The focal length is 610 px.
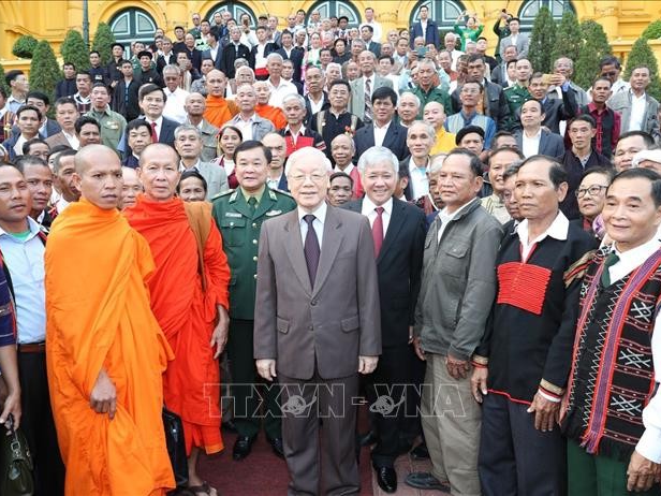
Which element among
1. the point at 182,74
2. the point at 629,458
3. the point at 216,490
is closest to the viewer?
the point at 629,458

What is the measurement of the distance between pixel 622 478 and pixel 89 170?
302cm

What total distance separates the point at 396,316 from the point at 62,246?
200cm

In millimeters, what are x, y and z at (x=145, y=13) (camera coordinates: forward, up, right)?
(25704, 9903, -7818)

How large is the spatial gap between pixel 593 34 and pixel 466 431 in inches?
451

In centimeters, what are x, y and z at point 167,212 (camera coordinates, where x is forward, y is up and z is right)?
(372, 22, -99)

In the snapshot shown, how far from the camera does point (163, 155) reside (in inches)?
146

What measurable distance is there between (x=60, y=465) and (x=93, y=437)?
640 mm

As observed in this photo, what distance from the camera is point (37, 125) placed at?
22.9 feet

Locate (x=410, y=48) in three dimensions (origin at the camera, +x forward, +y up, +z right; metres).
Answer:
(13.76, 4.52, 1.81)

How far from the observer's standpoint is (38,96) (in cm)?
804

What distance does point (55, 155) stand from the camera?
186 inches

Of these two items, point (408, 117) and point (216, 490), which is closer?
point (216, 490)

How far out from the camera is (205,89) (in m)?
9.95

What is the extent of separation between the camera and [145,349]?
10.9 feet

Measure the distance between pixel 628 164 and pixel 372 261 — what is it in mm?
2224

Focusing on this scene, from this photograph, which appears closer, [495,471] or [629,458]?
[629,458]

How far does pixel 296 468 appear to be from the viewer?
11.8 ft

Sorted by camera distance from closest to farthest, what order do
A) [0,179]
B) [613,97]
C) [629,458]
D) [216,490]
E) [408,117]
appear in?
[629,458] < [0,179] < [216,490] < [408,117] < [613,97]

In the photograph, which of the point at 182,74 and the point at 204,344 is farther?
the point at 182,74

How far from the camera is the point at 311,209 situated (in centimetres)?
359

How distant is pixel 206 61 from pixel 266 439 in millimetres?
9005

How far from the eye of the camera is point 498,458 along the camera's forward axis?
3.33 m
